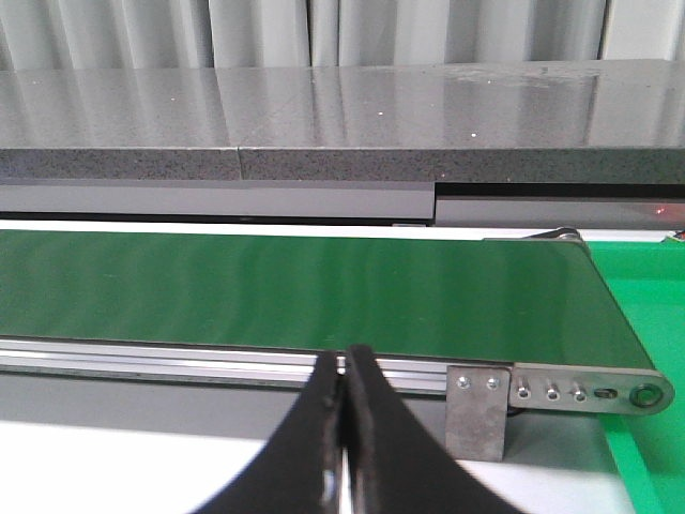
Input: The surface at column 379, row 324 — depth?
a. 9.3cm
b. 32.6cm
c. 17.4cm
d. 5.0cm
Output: b. 32.6cm
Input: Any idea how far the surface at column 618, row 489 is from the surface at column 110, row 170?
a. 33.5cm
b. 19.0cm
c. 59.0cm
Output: c. 59.0cm
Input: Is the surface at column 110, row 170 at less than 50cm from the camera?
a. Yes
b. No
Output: b. No
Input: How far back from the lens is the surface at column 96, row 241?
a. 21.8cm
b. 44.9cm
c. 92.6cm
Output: b. 44.9cm
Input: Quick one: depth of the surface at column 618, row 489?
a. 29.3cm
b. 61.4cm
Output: a. 29.3cm
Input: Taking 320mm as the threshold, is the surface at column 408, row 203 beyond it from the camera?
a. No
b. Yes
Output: b. Yes
